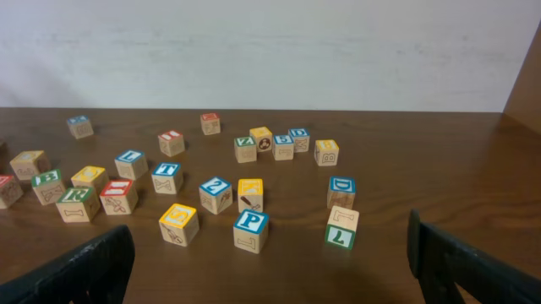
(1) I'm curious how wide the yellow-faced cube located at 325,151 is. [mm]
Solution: 36 mm
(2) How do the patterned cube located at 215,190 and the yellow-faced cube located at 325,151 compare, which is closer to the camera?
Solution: the patterned cube
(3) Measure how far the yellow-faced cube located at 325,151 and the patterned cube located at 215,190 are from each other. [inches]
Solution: 7.3 in
